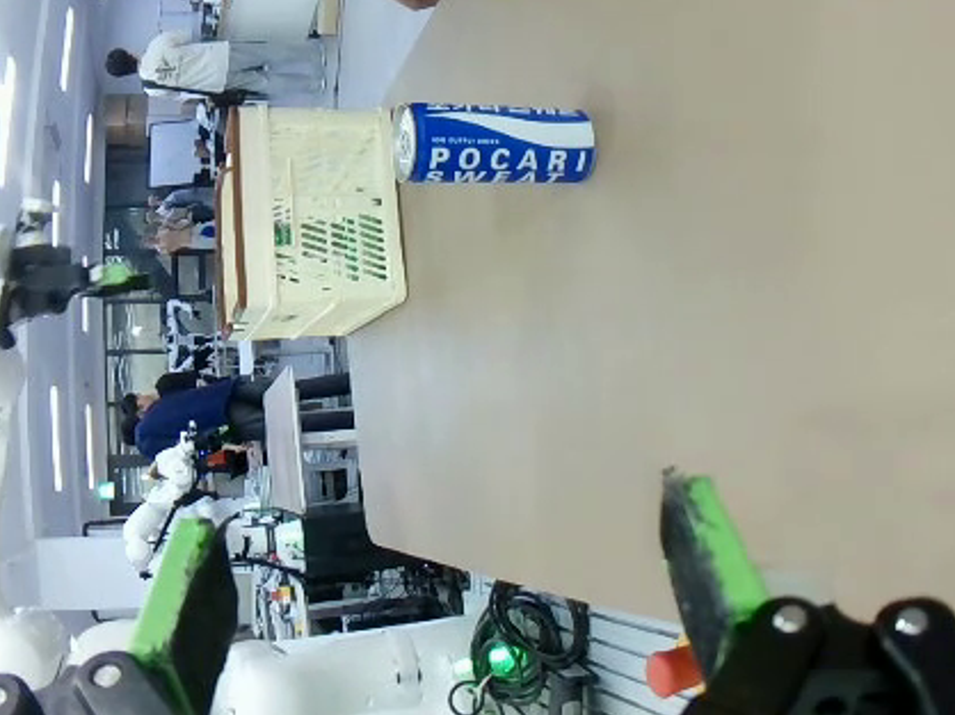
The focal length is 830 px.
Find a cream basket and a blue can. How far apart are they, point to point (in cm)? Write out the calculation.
Cream basket: pixel (314, 234), depth: about 94.8 cm
Blue can: pixel (496, 147), depth: about 51.4 cm
Difference across the image: about 19.6 cm
Depth difference = 94.8 - 51.4 = 43.4 cm
Distance = sqrt(difference across the image^2 + depth difference^2) = sqrt(19.6^2 + 43.4^2) = 47.6 cm
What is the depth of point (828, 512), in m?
0.36
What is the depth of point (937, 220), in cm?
30.5
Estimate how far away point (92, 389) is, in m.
5.45
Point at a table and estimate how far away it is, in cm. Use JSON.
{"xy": [821, 220], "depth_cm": 37.1}
